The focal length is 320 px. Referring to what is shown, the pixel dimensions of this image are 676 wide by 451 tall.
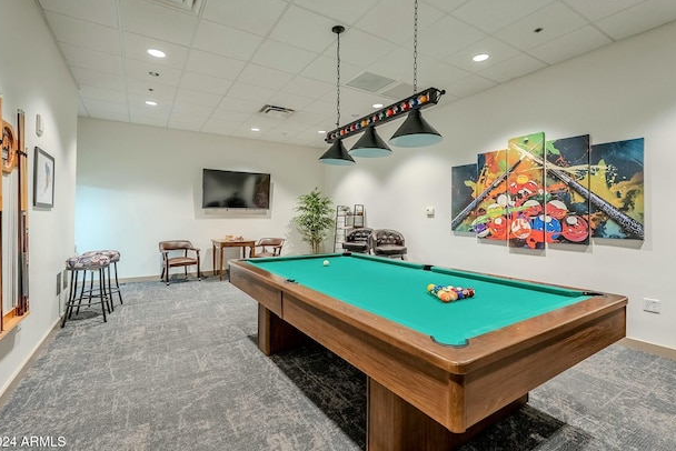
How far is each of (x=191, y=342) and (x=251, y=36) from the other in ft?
9.96

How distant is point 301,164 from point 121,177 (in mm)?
3654

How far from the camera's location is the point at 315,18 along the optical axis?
280 cm

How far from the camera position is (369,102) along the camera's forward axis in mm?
4862

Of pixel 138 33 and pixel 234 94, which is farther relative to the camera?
pixel 234 94

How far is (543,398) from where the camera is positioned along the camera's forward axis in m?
2.17

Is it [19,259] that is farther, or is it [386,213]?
[386,213]

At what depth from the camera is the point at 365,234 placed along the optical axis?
590 cm

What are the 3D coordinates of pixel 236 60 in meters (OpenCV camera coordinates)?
(-1.13, -1.83, 3.57)

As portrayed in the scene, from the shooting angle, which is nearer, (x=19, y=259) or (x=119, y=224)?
(x=19, y=259)

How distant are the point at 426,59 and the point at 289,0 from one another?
1631mm

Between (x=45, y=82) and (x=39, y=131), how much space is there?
0.50 m

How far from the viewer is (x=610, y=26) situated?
2.82 m

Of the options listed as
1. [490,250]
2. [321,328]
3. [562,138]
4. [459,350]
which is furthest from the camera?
[490,250]

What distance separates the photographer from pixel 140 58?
138 inches

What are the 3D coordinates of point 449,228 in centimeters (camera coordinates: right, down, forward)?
(164, 4, 468)

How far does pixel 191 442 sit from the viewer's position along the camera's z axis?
176 cm

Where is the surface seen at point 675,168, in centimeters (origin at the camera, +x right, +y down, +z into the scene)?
(294, -50, 276)

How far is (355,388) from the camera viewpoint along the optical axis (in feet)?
7.52

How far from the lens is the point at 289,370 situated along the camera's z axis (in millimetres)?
2572

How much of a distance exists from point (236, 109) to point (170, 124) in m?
1.77

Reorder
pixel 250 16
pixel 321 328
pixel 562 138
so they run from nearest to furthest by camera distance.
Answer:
1. pixel 321 328
2. pixel 250 16
3. pixel 562 138

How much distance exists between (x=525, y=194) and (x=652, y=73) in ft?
4.89
